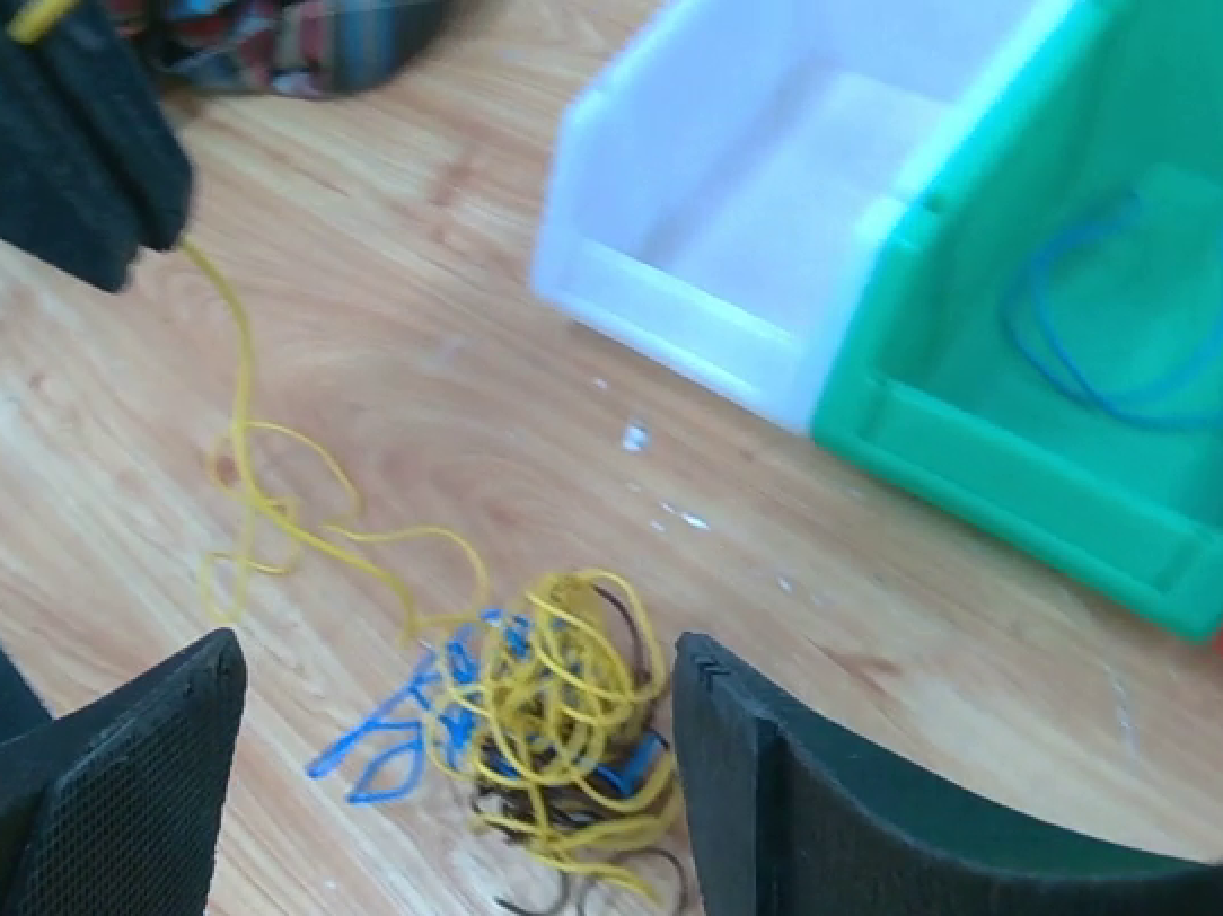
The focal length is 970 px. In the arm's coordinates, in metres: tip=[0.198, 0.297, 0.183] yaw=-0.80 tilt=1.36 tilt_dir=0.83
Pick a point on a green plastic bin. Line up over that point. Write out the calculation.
Green plastic bin: at (1149, 107)
Going straight down, the gripper lands at: (627, 847)
Gap right in the picture ≈ 0.198 m
Gap up in the picture ≈ 0.230 m
Picture right, in the arm's axes = (cos(yaw), sin(yaw)) = (cos(-0.80), sin(-0.80)) = (0.697, -0.717)
Picture up, in the arm's axes = (-sin(yaw), cos(yaw)) = (0.717, 0.697)
Move = gap right × picture right + gap up × picture up = 0.198 × (0.697, -0.717) + 0.230 × (0.717, 0.697) = (0.303, 0.018) m
New position = tip + move = (0.198, 0.297) + (0.303, 0.018) = (0.501, 0.315) m
Length of the move = √(0.303² + 0.018²) = 0.304 m
Lined up to begin with (within 0.02 m)? 0.304 ≥ 0.02, so no
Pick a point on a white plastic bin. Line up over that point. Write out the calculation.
White plastic bin: at (777, 113)
Going straight down, the gripper lands at: (627, 847)
Gap right in the picture ≈ 0.082 m
Gap up in the picture ≈ 0.293 m
Picture right, in the arm's axes = (cos(yaw), sin(yaw)) = (cos(-0.80), sin(-0.80)) = (0.697, -0.717)
Picture up, in the arm's axes = (-sin(yaw), cos(yaw)) = (0.717, 0.697)
Move = gap right × picture right + gap up × picture up = 0.082 × (0.697, -0.717) + 0.293 × (0.717, 0.697) = (0.267, 0.145) m
New position = tip + move = (0.198, 0.297) + (0.267, 0.145) = (0.465, 0.442) m
Length of the move = √(0.267² + 0.145²) = 0.304 m
Lined up to begin with (within 0.02 m)? 0.304 ≥ 0.02, so no
